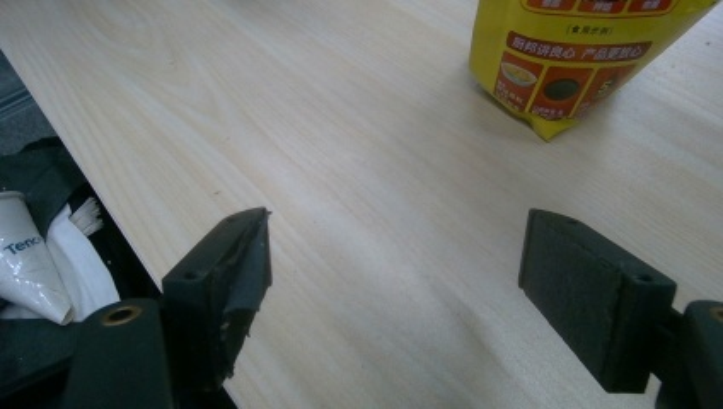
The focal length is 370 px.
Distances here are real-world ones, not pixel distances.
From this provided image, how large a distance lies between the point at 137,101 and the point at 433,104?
0.490 feet

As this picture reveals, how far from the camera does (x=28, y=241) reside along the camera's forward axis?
0.762 feet

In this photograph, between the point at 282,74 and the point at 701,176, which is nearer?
the point at 701,176

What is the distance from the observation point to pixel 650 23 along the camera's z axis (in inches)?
4.79

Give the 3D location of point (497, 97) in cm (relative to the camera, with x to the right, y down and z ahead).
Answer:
(6.1, -4.8, 16.6)

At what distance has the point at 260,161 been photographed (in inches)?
6.51

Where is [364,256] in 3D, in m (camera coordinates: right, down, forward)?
(0.001, 0.020, 0.140)

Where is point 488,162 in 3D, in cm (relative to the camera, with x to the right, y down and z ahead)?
(5.5, -1.8, 16.1)

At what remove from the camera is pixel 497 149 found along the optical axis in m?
0.165

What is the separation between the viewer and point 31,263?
0.227 meters

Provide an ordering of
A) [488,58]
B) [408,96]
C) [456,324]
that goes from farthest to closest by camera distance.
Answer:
1. [408,96]
2. [488,58]
3. [456,324]

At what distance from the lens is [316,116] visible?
178 millimetres

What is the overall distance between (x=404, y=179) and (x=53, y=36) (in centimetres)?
23.0

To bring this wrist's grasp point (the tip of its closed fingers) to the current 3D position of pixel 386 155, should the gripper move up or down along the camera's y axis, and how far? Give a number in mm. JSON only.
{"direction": "up", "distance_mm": 28}

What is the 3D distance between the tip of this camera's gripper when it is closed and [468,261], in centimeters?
4.3

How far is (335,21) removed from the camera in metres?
0.217

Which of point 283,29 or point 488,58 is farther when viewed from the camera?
point 283,29

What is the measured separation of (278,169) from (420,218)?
6.5 cm

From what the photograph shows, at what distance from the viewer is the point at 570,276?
0.079m

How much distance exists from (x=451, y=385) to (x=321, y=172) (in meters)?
0.096

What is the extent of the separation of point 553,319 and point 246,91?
6.65 inches

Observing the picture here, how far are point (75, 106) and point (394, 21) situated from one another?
6.94 inches

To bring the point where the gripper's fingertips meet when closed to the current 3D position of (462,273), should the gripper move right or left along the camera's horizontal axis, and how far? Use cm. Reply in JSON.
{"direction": "right", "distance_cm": 2.9}

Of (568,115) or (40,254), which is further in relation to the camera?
(40,254)

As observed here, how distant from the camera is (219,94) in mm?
188

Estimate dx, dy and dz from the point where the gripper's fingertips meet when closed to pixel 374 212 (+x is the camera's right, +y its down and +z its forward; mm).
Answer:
(-3, -3, 38)

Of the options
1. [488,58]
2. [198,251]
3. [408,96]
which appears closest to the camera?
[198,251]
